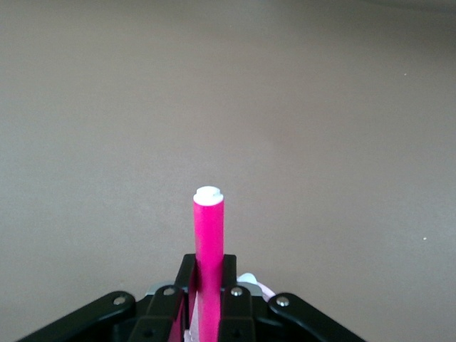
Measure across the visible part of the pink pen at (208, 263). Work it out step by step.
Actual span ≈ 1.3 cm
Opposite edges: (197, 263), (221, 263)
Span in the image = 221 - 197 = 24 px
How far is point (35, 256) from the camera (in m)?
0.294
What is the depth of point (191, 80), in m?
0.374
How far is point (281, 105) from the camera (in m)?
0.360
